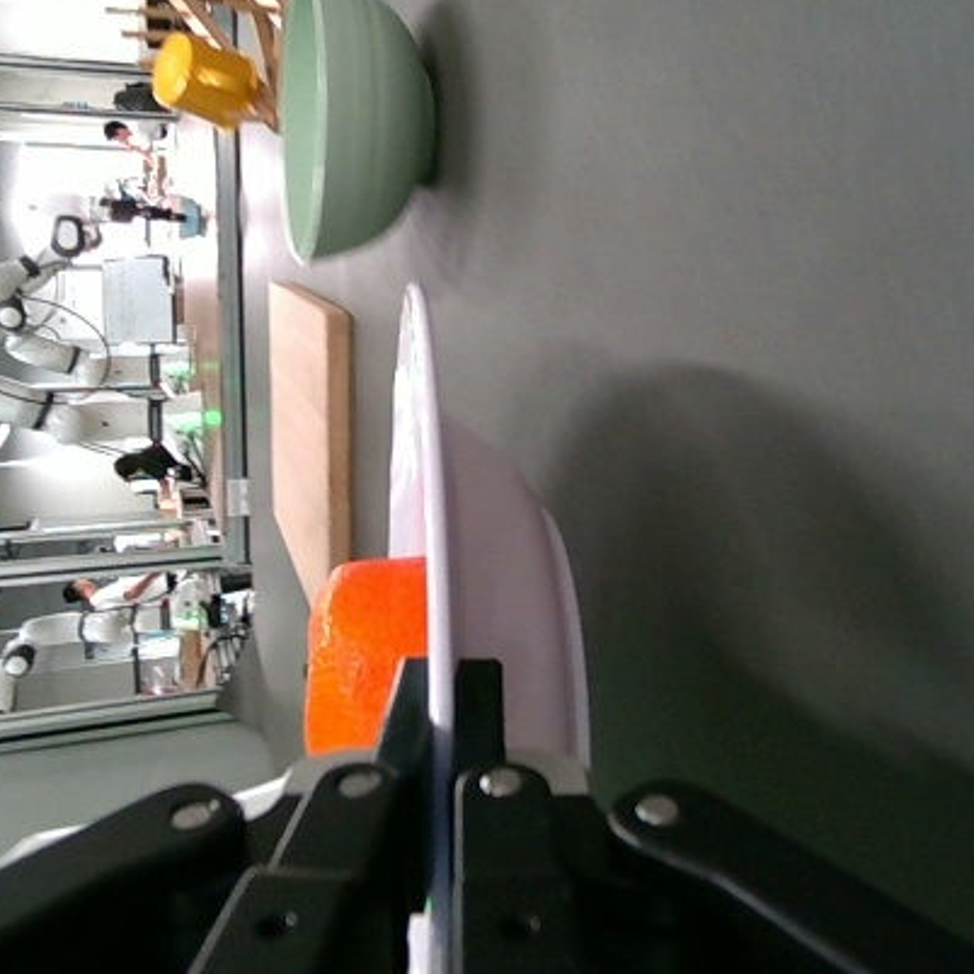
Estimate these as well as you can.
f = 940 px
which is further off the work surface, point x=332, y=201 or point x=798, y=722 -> Point x=332, y=201.
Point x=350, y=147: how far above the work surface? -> 4.3 centimetres.
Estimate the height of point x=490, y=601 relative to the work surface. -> 6.7 centimetres.
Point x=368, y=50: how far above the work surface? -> 3.4 centimetres.
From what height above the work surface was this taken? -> 12.4 centimetres.
